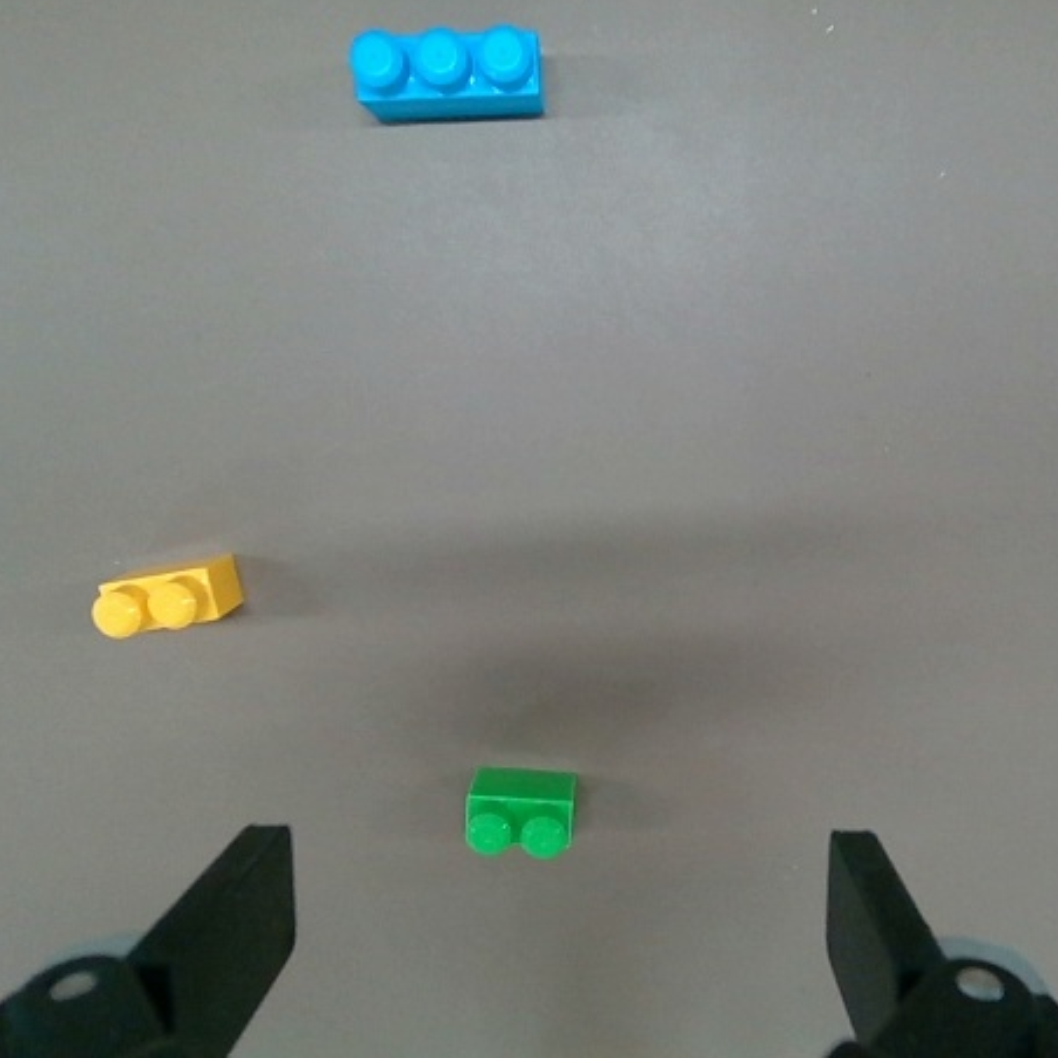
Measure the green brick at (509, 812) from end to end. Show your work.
Physical span ≈ 6.2 cm
Edge pixels: (466, 810), (571, 815)
Span in pixels = √((571 - 466)² + (815 - 810)²) = 105 px
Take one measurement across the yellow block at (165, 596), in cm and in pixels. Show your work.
Physical span ≈ 3.4 cm
Edge pixels: (160, 569), (172, 629)
Span in pixels = √((172 - 160)² + (629 - 569)²) = 61 px
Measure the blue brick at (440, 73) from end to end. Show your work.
Physical span ≈ 9.2 cm
Edge pixels: (354, 75), (539, 72)
Span in pixels = √((539 - 354)² + (75 - 72)²) = 185 px
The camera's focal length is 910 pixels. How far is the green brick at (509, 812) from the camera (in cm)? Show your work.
Distance = focal length × physical span / span in pixels = 910 × 6.2 / 105 = 53.7 cm
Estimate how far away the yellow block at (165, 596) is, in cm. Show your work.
Distance = focal length × physical span / span in pixels = 910 × 3.4 / 61 = 50.7 cm
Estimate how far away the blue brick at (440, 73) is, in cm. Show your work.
Distance = focal length × physical span / span in pixels = 910 × 9.2 / 185 = 45.3 cm
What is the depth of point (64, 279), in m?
0.51
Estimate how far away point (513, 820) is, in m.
0.53
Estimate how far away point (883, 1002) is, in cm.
11.7
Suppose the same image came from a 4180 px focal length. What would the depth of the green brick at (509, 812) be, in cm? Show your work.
Distance = focal length × physical span / span in pixels = 4180 × 6.2 / 105 = 246.8 cm
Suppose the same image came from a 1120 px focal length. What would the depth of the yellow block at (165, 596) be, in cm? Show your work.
Distance = focal length × physical span / span in pixels = 1120 × 3.4 / 61 = 62.4 cm
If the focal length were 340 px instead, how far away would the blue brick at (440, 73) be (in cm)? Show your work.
Distance = focal length × physical span / span in pixels = 340 × 9.2 / 185 = 16.9 cm
